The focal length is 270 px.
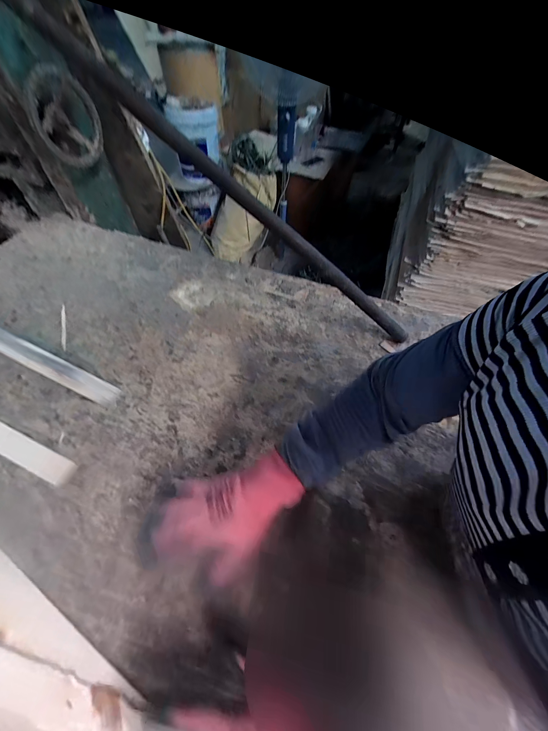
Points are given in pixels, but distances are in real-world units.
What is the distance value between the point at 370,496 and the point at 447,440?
163 millimetres

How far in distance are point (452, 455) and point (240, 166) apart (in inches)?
68.94

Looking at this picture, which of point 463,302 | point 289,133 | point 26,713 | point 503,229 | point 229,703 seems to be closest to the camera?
point 229,703

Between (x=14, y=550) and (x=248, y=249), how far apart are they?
1861mm

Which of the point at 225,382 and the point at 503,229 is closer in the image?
the point at 225,382

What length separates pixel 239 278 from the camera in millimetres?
647

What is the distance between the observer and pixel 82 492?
39.6 cm

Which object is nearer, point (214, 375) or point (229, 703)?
point (229, 703)

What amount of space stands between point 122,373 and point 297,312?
1.237ft

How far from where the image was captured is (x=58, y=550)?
1.182 ft

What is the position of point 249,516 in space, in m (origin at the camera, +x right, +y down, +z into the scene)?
(-0.029, 0.179, 0.316)

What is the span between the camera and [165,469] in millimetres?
416

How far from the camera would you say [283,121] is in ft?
3.569

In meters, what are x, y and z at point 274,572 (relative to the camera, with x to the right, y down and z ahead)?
(0.001, 0.273, 0.351)

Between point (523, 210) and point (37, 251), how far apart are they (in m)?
1.320

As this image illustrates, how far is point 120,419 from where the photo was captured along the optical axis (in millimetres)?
458

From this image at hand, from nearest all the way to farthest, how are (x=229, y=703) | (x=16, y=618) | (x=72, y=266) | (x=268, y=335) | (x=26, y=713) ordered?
(x=229, y=703) → (x=26, y=713) → (x=16, y=618) → (x=268, y=335) → (x=72, y=266)

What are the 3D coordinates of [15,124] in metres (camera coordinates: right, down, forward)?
(-0.581, -0.542, 0.600)

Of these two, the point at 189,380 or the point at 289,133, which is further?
the point at 289,133

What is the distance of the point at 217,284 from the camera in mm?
638

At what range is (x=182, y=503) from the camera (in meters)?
0.331

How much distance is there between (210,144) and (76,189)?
110.3 centimetres

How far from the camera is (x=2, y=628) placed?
1.046 feet
